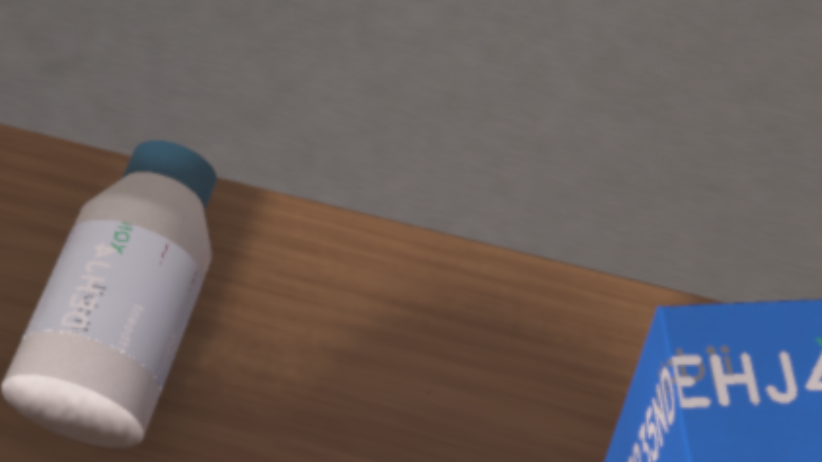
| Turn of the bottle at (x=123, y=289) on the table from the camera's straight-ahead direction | 12 degrees |
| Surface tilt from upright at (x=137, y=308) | 56 degrees |
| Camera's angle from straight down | 32 degrees |
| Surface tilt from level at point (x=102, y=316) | 12 degrees |
